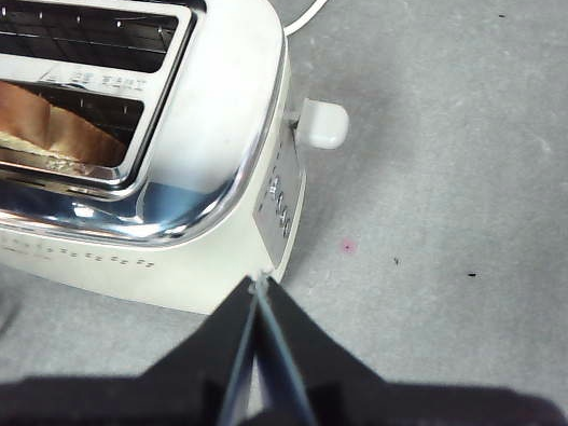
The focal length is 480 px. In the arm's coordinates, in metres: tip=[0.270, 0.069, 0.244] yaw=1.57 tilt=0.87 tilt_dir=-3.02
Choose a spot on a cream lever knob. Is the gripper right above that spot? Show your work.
Cream lever knob: pixel (322, 123)
Going straight down, the gripper lands at: (307, 386)
Gap right in the picture ≈ 0.019 m
Gap up in the picture ≈ 0.122 m
Picture right, in the arm's axes = (cos(yaw), sin(yaw)) = (cos(1.57), sin(1.57)) = (0.001, 1.000)
Picture up, in the arm's axes = (-sin(yaw), cos(yaw)) = (-1.000, 0.001)
Move = gap right * picture right + gap up * picture up = 0.019 * (0.001, 1.000) + 0.122 * (-1.000, 0.001) = (-0.122, 0.019) m
New position = tip + move = (0.270, 0.069) + (-0.122, 0.019) = (0.148, 0.088) m
Length of the move = sqrt((-0.122)^2 + 0.019^2) = 0.123 m
Lined up (within 0.02 m)? 0.123 >= 0.02, so no
